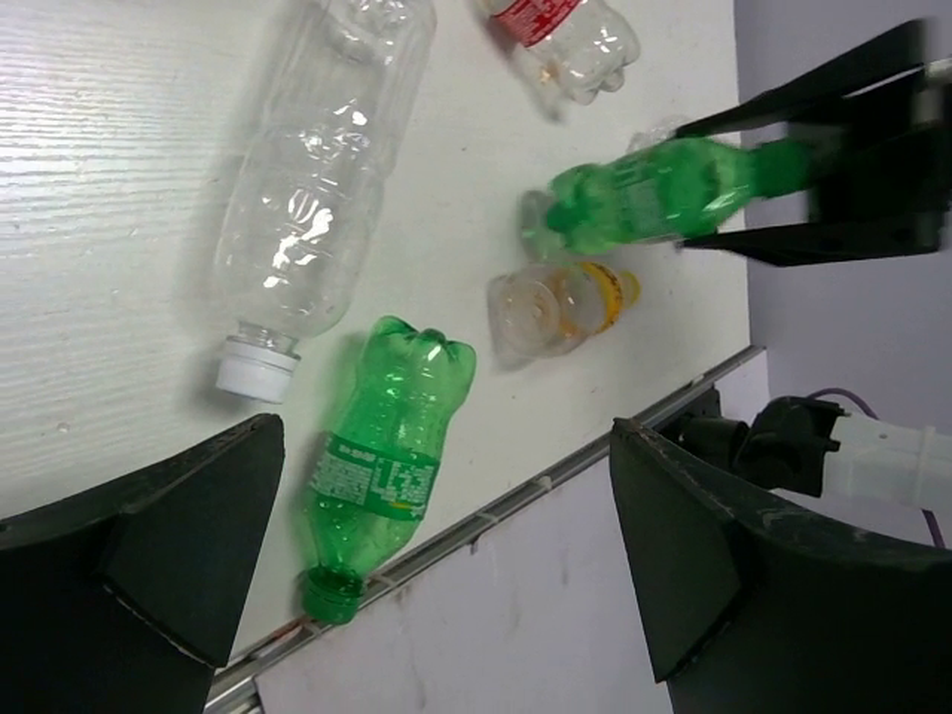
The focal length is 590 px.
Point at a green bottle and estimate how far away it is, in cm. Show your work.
Location: (679, 186)
Edges: (547, 211), (808, 167)
Size in the image = √((808 - 547)² + (211 - 167)²) = 265 px
Real size ≈ 15.7 cm
Depth = focal length × real size / size in the image = 590 × 15.7 / 265 = 35.0 cm
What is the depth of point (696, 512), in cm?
9.2
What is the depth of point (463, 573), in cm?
39.5
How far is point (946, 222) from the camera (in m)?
0.289
